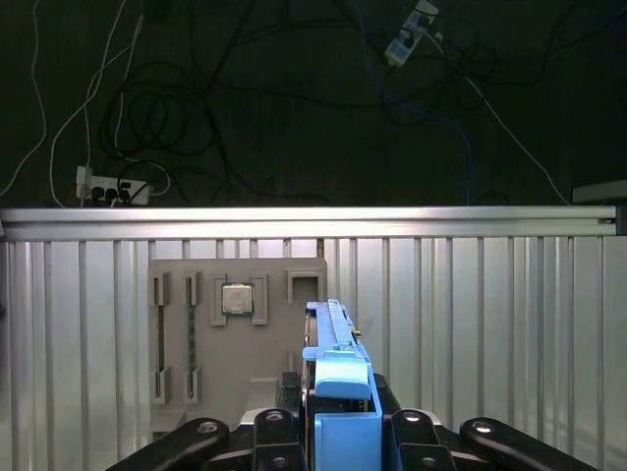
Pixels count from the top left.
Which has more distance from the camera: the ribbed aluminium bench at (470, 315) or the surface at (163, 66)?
the surface at (163, 66)
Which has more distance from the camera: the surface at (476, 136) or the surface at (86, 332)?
the surface at (476, 136)
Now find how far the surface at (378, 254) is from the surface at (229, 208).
~188 mm
